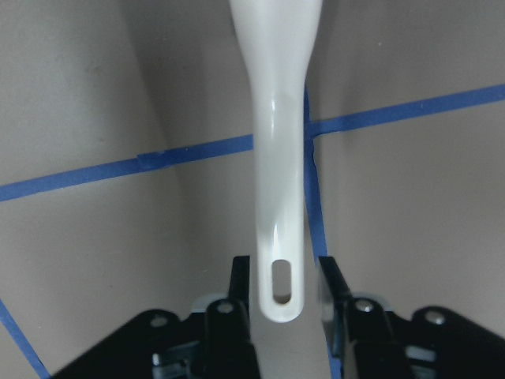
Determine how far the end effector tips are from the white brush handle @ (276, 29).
Approximately 10.0 cm.

